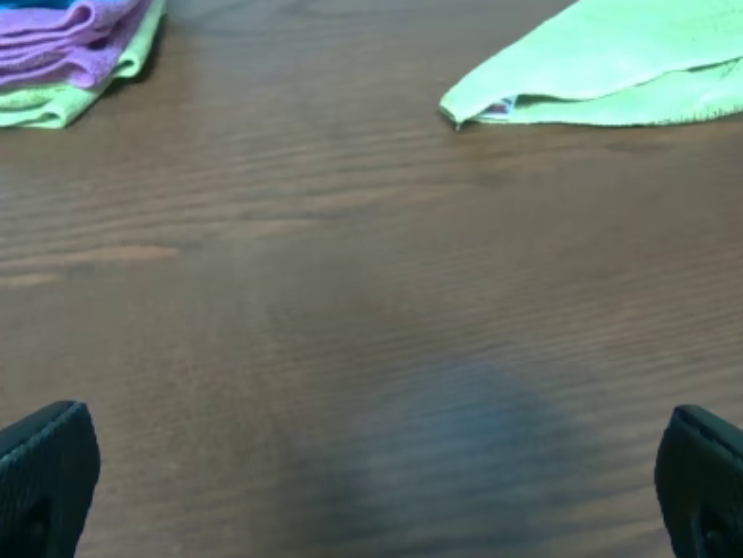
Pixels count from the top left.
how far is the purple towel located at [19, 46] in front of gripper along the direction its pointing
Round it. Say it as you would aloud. Thirty-four centimetres.
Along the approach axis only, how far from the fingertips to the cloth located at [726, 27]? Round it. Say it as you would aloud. Thirty-four centimetres.
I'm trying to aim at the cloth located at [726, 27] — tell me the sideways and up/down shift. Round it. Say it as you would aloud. Twenty-three centimetres right, then one centimetre up.
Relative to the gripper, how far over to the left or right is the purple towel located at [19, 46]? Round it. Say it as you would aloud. Twenty-three centimetres left.
